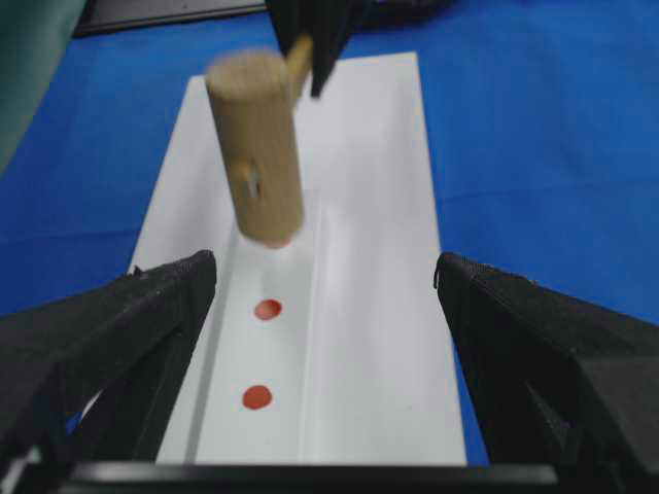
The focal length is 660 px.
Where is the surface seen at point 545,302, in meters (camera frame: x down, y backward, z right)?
(0.011, -0.118, 0.041)

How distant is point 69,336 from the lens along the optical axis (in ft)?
0.334

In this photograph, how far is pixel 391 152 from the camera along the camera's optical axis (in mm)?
524

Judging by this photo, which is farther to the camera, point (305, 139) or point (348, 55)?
point (348, 55)

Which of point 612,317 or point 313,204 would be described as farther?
point 313,204

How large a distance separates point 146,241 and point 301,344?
0.174 meters

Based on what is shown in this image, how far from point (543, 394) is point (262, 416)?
0.875 feet

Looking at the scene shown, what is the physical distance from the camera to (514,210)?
46.6 cm

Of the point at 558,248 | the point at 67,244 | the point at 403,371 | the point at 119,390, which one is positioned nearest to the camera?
the point at 119,390

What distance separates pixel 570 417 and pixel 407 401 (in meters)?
0.281

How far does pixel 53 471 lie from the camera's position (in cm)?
8.9

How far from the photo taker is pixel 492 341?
12.5 cm

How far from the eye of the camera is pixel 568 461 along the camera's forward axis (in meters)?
0.094

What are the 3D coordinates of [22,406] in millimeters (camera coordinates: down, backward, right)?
(22, -89, -40)

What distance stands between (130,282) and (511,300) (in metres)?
0.075

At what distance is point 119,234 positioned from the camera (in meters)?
0.507

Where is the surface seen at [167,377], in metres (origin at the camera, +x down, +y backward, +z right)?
(0.028, -0.136, -0.031)

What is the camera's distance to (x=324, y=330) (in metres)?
0.407

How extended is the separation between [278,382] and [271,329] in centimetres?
3.7

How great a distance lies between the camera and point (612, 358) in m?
0.092

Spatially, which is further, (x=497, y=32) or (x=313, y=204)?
(x=497, y=32)

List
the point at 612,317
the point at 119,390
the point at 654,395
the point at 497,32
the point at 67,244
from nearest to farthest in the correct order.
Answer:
1. the point at 654,395
2. the point at 612,317
3. the point at 119,390
4. the point at 67,244
5. the point at 497,32

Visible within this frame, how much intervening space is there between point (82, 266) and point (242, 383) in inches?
7.47
